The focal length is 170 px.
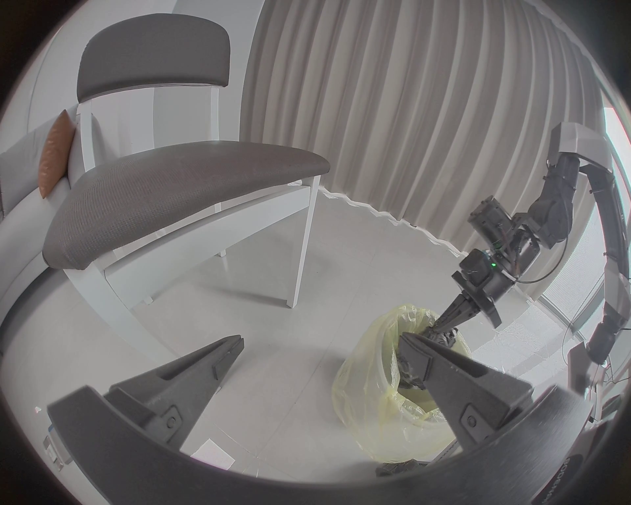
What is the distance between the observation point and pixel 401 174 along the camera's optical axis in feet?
3.700

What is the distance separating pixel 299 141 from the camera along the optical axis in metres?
1.365

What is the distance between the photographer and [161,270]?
0.387 ft

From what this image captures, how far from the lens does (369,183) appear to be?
1.289 meters

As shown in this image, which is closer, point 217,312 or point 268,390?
point 268,390

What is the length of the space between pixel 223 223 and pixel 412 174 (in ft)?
4.313

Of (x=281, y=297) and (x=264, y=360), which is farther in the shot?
(x=281, y=297)

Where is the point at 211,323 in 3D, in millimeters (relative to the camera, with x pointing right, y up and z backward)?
(-314, -209, -441)

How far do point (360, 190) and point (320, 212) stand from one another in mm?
441

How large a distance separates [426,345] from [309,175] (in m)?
0.248

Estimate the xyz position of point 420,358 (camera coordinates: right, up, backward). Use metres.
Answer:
(0.050, -0.051, -0.067)

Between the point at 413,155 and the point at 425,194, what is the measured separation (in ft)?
0.979

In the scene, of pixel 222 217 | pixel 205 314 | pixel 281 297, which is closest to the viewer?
pixel 222 217

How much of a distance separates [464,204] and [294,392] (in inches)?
58.20

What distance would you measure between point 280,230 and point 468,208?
4.434 feet

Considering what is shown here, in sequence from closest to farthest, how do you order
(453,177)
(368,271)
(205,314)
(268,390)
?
(268,390) → (205,314) → (368,271) → (453,177)

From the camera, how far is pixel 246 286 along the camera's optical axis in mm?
576

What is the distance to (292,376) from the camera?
38.3cm

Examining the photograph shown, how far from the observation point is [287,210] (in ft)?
0.878

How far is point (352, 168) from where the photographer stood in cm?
129.8

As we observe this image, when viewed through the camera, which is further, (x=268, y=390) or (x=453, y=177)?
(x=453, y=177)

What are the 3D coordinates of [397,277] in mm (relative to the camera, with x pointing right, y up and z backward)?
(392, -114, -772)

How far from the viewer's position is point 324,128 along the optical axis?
1221 millimetres
